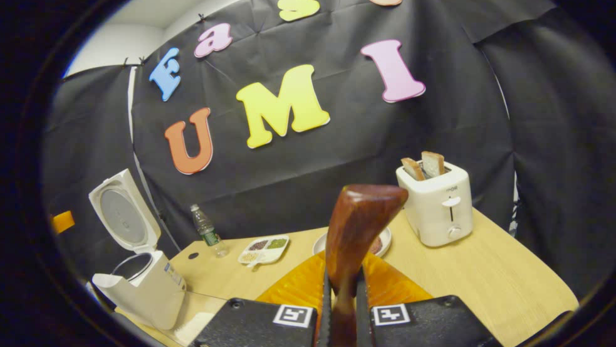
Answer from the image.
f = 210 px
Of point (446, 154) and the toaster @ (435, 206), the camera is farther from point (446, 154).
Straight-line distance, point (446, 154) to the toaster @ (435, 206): 0.48 m.
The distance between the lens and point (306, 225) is 0.84 m.
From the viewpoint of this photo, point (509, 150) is 0.55 m away.
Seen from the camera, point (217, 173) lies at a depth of 0.89 m.
